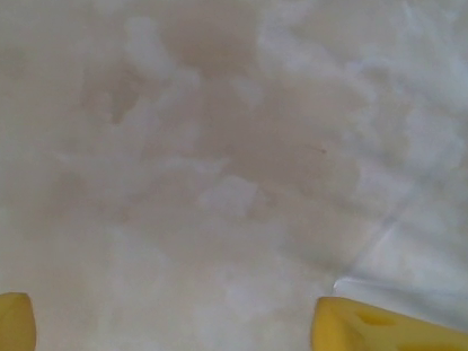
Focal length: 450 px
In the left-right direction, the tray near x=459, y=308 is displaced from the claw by 11 cm to the right.
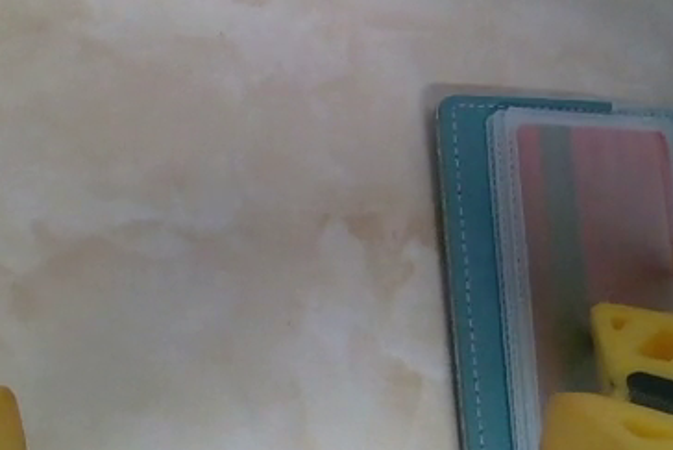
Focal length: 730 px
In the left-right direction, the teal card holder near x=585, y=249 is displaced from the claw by 8 cm to the right.
